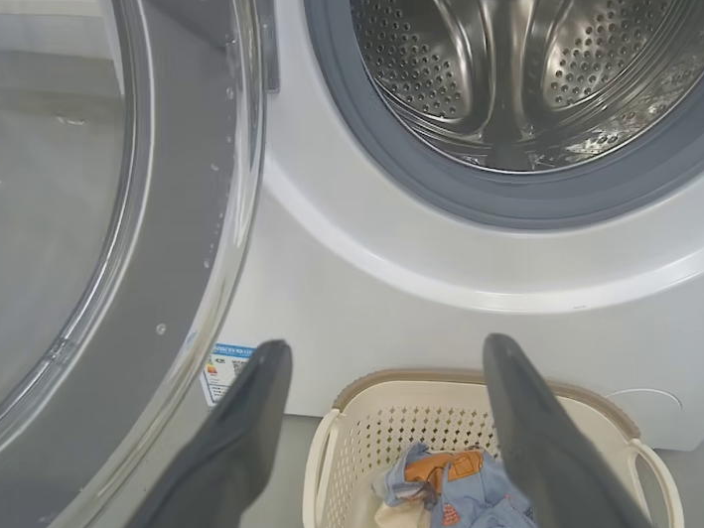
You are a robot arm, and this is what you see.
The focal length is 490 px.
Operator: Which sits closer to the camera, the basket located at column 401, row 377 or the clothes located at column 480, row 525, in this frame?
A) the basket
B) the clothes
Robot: B
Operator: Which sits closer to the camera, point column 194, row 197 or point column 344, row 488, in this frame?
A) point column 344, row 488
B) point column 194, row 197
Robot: B
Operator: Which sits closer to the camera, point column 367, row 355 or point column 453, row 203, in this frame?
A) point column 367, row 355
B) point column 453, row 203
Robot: B
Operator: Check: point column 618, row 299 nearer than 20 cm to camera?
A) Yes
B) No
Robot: B
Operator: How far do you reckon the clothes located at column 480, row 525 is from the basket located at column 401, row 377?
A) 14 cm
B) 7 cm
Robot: A
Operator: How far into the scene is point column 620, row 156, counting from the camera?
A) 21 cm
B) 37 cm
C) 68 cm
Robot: B
